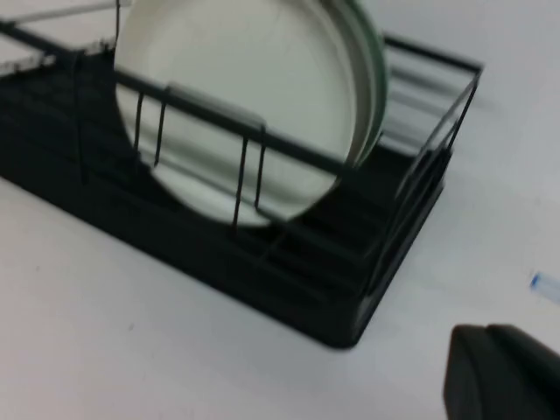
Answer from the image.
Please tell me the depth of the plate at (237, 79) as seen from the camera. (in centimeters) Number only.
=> 36.5
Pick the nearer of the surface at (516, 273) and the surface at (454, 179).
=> surface at (516, 273)
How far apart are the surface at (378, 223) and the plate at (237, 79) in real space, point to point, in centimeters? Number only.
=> 16.8
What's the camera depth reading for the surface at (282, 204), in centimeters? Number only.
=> 39.4
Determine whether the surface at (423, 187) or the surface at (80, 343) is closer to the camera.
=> surface at (80, 343)
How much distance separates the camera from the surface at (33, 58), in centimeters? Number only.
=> 54.7
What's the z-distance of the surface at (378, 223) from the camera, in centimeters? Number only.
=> 44.1
